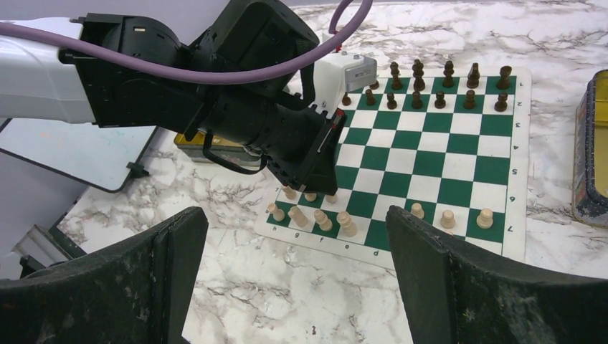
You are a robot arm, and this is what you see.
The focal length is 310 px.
Q1. What is the forward (approach-axis) distance from the jaw tips to the small cream turned-wood pawn at (277, 211)?
a. 34 cm
b. 16 cm
A1. b

Q2. How far does the hand need to go straight ahead to be even with the chessboard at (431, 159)?
a. 35 cm
b. 20 cm
c. 12 cm
A2. b

Q3. From the jaws, how far left or right is the small cream turned-wood pawn at (277, 211)?
a. right 3 cm
b. left 3 cm
A3. b

